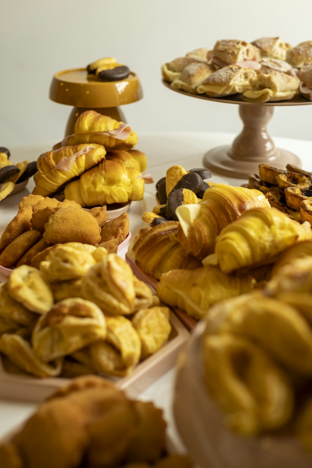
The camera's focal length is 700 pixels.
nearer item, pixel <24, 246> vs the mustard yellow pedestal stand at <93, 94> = Pixel <24, 246>
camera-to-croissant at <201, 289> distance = 85cm
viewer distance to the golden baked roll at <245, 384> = 65cm
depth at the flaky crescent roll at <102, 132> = 124cm
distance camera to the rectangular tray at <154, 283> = 94cm
